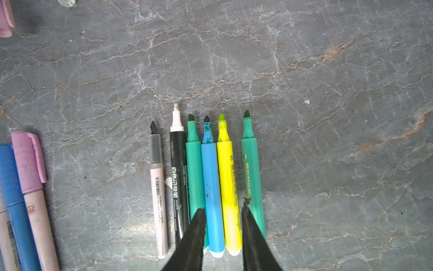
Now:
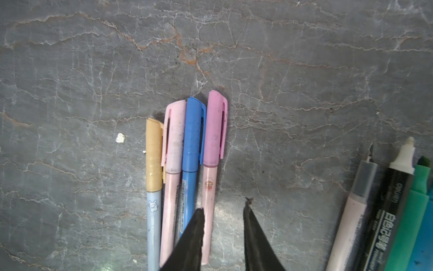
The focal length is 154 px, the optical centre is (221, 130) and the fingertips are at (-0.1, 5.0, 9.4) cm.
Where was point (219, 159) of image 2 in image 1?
[41, 183]
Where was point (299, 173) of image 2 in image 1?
[114, 166]
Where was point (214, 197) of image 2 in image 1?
[44, 217]
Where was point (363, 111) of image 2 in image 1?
[144, 98]
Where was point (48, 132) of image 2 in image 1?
out of view
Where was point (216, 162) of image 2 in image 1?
[35, 187]
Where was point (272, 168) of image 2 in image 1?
[91, 171]
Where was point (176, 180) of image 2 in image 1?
[5, 217]
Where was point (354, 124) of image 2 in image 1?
[141, 110]
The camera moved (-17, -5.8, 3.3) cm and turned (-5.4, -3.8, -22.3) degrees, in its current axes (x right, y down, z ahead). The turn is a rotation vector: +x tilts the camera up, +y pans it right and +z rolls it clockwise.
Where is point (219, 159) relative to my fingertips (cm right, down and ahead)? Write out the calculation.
Same point in image 1: (41, 183)
Lens distortion: small
With the camera's turn undone = (41, 183) rotated by (5.4, 3.8, 22.3) degrees = (61, 100)
Disparity in x = 61 − 219 = -158 px
Pixels from centre = 61 − 221 = -160 px
Depth = (focal length × move right − pixels from centre × move ahead) ÷ disparity = (154 × (-17) − (-160) × 3.3) ÷ (-158) = (-2618 − (-528)) ÷ (-158) = -2090 ÷ (-158) = 13.2 cm
Right of the camera ≈ -0.2 cm
Down from the camera ≈ 2.3 cm
Offset = (right, down, depth) − fingertips = (-0.2, 2.3, 13.2) − (-0.1, 5.0, 9.4) = (-0.1, -2.7, 3.8) cm
Would the fingertips close on that exact spot? no
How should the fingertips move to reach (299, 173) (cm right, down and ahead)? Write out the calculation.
Same point in image 1: (114, 166)
Lens distortion: small
With the camera's turn undone = (114, 166) rotated by (5.4, 3.8, 22.3) degrees = (126, 111)
Disparity in x = 126 − 299 = -173 px
Pixels from centre = 126 − 221 = -95 px
Depth = (focal length × move right − pixels from centre × move ahead) ÷ disparity = (154 × (-17) − (-95) × 3.3) ÷ (-173) = (-2618 − (-313.5)) ÷ (-173) = -2304.5 ÷ (-173) = 13.3 cm
Right of the camera = (x − centre x) × depth ÷ focal length = (299 − 221) × 13.3 ÷ 154 = 6.7 cm
Down from the camera = (y − centre y) × depth ÷ focal length = (173 − 130) × 13.3 ÷ 154 = 3.7 cm
Offset = (right, down, depth) − fingertips = (6.7, 3.7, 13.3) − (-0.1, 5.0, 9.4) = (6.8, -1.3, 3.9) cm
Would the fingertips close on that exact spot? no
